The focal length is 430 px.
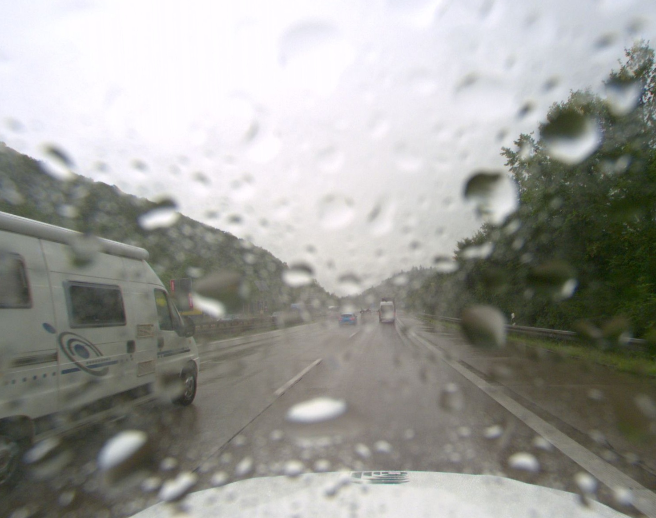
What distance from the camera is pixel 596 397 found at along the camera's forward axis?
6.40 meters

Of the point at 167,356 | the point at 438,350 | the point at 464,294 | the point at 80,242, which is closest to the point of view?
the point at 80,242

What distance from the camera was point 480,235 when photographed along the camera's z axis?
155 feet

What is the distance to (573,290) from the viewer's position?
69.2 ft

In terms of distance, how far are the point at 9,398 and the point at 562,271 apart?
23363 mm

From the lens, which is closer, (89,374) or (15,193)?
(15,193)

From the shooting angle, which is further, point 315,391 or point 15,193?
point 315,391

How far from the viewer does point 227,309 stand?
5120 cm

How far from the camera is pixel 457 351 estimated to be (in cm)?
1434

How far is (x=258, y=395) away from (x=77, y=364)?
11.1 ft

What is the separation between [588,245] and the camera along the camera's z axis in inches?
747

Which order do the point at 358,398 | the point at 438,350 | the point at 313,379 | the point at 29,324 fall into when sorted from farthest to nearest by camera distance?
1. the point at 438,350
2. the point at 313,379
3. the point at 358,398
4. the point at 29,324

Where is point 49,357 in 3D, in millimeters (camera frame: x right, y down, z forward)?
(-2657, 957, 4339)

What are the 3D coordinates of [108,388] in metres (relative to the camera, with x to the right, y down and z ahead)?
(-2.55, 1.52, 5.18)

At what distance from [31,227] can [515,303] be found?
28.1 metres

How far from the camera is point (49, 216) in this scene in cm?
485

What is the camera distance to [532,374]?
8.92 m

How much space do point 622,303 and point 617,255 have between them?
6.85 ft

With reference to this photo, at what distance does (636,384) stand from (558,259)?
15.2 m

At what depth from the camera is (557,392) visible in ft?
22.6

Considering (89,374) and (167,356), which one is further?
(167,356)

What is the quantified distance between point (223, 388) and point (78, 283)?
4.17 metres

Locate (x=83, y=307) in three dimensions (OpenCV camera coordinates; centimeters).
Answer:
(-263, 54, 496)
